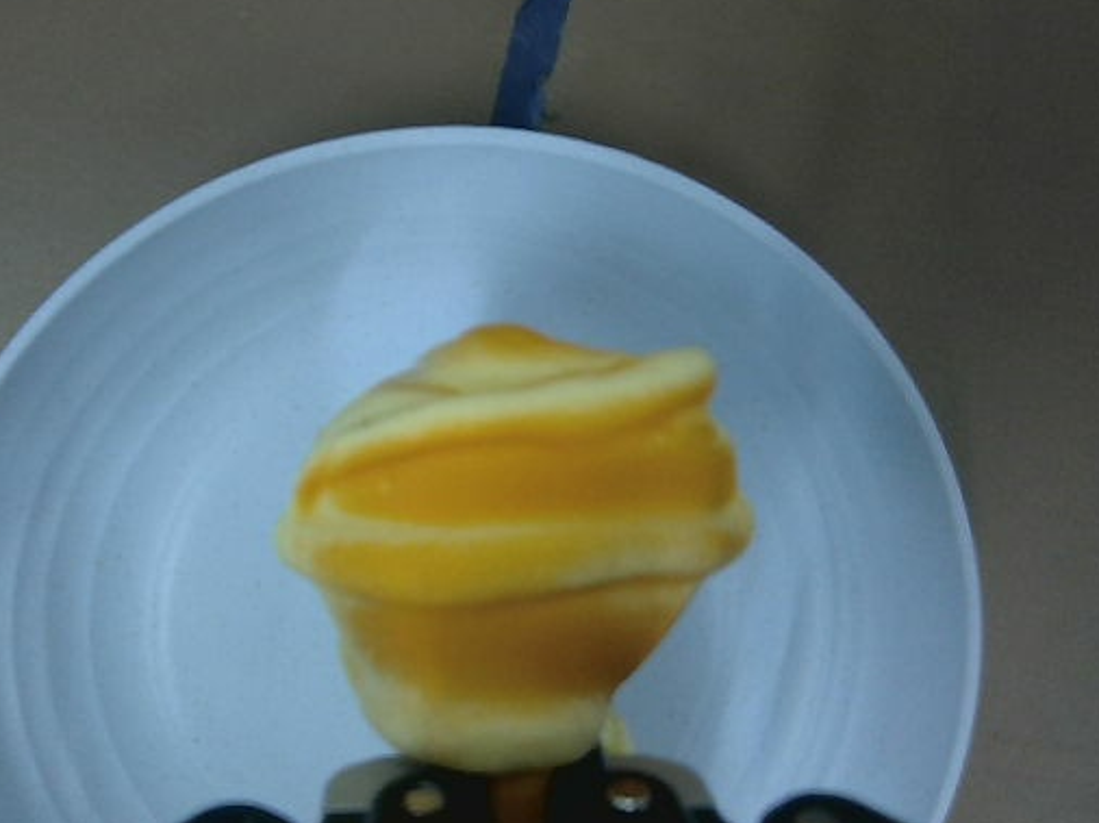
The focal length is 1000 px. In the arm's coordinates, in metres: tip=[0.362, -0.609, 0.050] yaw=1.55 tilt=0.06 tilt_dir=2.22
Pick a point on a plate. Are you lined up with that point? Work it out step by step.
Plate: at (120, 665)
Spot straight below the gripper: (469, 618)
Error right in the picture ≈ -0.071 m
Error up in the picture ≈ -0.006 m
Picture right, in the arm's axes = (cos(yaw), sin(yaw)) = (cos(1.55), sin(1.55)) = (0.021, 1.000)
Picture up, in the arm's axes = (-sin(yaw), cos(yaw)) = (-1.000, 0.021)
Move = error right * picture right + error up * picture up = -0.071 * (0.021, 1.000) + (-0.006) * (-1.000, 0.021) = (0.005, -0.071) m
Target = tip + move = (0.362, -0.609) + (0.005, -0.071) = (0.367, -0.680) m
Distance to move = sqrt(0.005^2 + (-0.071)^2) = 0.071 m
Lined up (within 0.02 m)? 0.071 >= 0.02, so no
